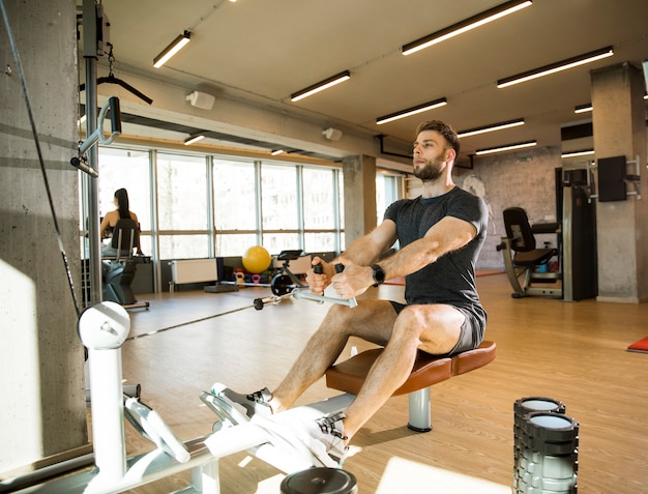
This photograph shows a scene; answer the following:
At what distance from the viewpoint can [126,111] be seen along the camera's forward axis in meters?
5.90

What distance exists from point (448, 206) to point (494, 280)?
764 cm

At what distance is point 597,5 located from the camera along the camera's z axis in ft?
14.2

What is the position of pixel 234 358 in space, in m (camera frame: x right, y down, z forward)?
(-0.61, 0.76, 3.14)

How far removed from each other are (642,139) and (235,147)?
6.89m

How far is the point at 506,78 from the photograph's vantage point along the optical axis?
6.16m

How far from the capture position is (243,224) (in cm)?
993

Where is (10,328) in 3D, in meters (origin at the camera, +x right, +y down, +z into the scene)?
(-1.03, 0.27, 1.52)

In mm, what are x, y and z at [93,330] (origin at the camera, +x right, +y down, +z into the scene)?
(-510, 186, 1022)

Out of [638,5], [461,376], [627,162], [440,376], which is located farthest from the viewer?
[627,162]

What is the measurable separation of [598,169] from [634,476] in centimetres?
496

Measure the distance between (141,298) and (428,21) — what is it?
5.92m

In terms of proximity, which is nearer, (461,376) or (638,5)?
(461,376)

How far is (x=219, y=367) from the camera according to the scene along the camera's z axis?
2932mm

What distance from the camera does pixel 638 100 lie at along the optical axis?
566 cm

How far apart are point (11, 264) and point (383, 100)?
20.4 ft

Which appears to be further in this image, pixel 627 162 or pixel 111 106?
pixel 627 162

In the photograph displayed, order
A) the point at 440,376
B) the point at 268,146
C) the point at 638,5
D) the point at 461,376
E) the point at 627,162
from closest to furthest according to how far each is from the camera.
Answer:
the point at 440,376 < the point at 461,376 < the point at 638,5 < the point at 627,162 < the point at 268,146

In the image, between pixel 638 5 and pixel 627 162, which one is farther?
pixel 627 162

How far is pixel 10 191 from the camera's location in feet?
5.07

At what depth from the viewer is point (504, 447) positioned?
66.8 inches

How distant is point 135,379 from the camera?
272 centimetres

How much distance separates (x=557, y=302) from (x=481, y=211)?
433 cm
